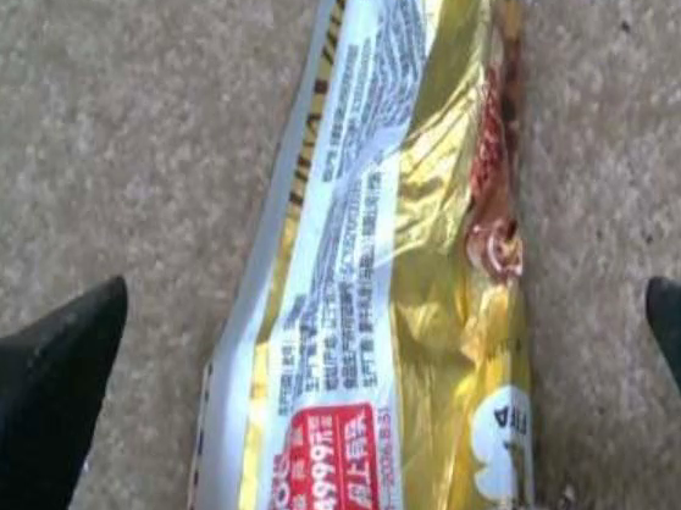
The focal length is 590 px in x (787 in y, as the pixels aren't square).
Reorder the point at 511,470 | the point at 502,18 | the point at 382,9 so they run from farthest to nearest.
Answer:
the point at 382,9 → the point at 502,18 → the point at 511,470

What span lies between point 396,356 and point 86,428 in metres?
0.05

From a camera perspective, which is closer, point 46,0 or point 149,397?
point 149,397

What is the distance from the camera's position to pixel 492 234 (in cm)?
11.5

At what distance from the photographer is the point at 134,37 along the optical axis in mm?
160

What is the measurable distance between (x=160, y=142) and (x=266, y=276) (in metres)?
0.05

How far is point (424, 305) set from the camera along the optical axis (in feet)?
0.36

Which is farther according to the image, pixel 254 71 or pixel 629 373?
pixel 254 71

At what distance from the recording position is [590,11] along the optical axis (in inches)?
6.01

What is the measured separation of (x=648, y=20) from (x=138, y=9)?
0.13 meters

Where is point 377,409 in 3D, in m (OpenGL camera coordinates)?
(0.007, -0.021, -0.105)

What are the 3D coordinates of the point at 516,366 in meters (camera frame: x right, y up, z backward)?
(0.033, -0.016, -0.110)

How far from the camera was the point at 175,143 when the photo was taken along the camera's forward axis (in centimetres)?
15.1

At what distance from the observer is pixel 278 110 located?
0.15m

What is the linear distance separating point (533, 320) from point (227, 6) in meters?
0.10

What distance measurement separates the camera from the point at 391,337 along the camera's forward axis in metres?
0.11

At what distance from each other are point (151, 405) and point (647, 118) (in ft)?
0.42

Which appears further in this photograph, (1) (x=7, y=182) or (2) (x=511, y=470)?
(1) (x=7, y=182)

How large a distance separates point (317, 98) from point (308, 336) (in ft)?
0.17

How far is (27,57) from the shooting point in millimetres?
161

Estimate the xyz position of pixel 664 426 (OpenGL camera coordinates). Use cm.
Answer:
(7.0, -2.8, -12.7)

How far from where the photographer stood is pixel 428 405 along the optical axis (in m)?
0.10

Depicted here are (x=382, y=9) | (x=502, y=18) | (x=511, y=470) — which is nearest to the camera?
(x=511, y=470)
